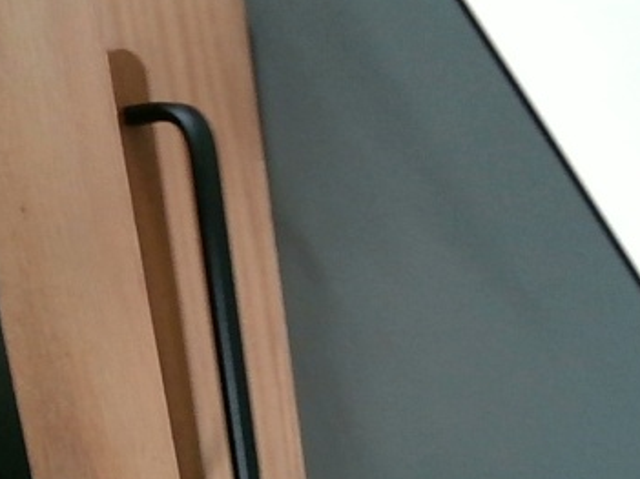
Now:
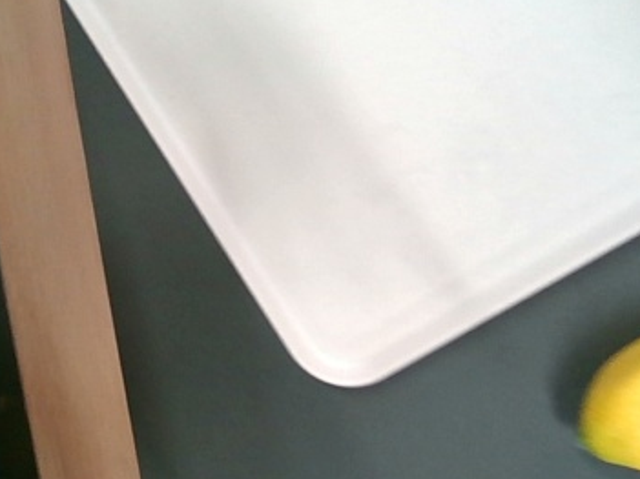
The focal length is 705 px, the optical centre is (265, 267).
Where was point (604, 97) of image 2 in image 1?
out of view
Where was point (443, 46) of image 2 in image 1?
out of view
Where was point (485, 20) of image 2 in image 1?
out of view
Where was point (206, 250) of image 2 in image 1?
[572, 221]
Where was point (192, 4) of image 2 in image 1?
out of view
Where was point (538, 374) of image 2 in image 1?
out of view
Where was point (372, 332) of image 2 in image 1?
out of view
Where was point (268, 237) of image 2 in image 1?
out of view
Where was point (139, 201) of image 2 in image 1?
[486, 162]
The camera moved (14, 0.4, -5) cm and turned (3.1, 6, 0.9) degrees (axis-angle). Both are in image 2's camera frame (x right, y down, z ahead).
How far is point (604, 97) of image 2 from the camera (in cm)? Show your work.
Match in image 1: out of view, so can't triangulate
Estimated depth ≈ 32.3 cm
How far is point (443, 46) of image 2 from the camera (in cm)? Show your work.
Match in image 1: out of view, so can't triangulate
Estimated depth ≈ 34.0 cm
